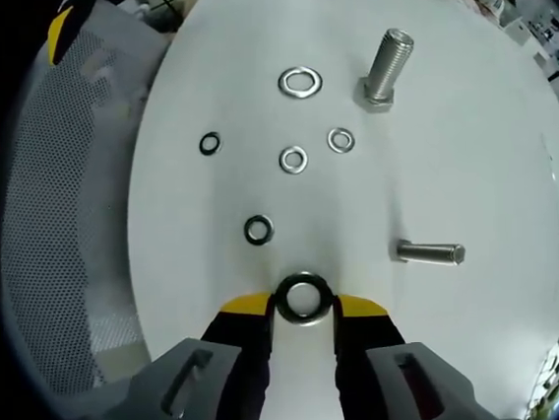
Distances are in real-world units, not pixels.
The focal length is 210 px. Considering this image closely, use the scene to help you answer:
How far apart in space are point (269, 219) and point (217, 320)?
73 mm

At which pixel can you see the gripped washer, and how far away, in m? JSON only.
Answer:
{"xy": [300, 281], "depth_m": 0.124}

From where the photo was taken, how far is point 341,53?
149mm

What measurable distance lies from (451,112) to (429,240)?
0.410ft

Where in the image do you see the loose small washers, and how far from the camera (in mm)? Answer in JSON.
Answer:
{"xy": [293, 159], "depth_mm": 138}

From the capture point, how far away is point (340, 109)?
0.140 meters

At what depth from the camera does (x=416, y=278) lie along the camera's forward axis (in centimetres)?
11.6

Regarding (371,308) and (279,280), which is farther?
(279,280)

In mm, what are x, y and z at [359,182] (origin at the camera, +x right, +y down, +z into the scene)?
(53, -18, 130)

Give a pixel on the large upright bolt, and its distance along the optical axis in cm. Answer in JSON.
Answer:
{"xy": [387, 62], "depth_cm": 9.6}

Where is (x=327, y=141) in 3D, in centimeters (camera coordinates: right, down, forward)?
(3.3, -4.8, 13.7)

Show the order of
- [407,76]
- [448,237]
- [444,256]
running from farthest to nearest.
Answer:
[407,76] > [448,237] > [444,256]

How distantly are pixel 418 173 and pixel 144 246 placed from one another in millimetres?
220

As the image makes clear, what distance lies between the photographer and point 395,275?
4.68 inches

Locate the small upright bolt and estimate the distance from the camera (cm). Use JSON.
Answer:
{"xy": [431, 251], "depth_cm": 8.1}

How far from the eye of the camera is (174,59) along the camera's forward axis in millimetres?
173

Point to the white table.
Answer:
[485, 152]

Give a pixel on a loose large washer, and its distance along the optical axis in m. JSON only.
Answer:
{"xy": [298, 82], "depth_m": 0.147}

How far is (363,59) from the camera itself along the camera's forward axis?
0.146m

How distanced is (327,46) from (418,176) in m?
0.147

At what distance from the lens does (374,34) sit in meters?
0.151

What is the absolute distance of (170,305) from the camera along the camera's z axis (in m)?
0.133

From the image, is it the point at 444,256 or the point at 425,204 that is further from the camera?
the point at 425,204
